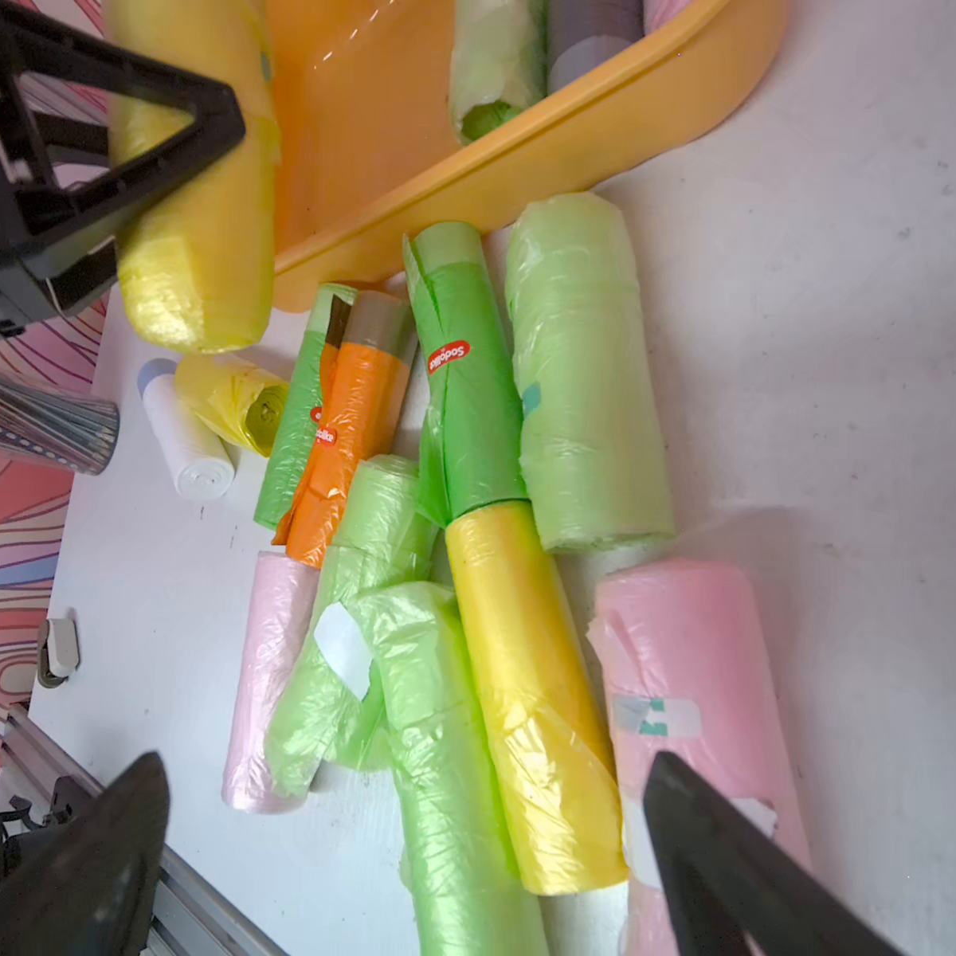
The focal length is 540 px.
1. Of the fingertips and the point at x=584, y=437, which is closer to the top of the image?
the point at x=584, y=437
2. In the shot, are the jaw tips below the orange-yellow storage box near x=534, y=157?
yes
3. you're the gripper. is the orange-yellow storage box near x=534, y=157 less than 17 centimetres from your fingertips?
no
